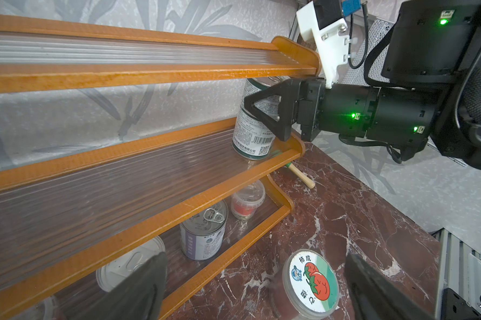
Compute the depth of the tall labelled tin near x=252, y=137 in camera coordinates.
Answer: 0.281 m
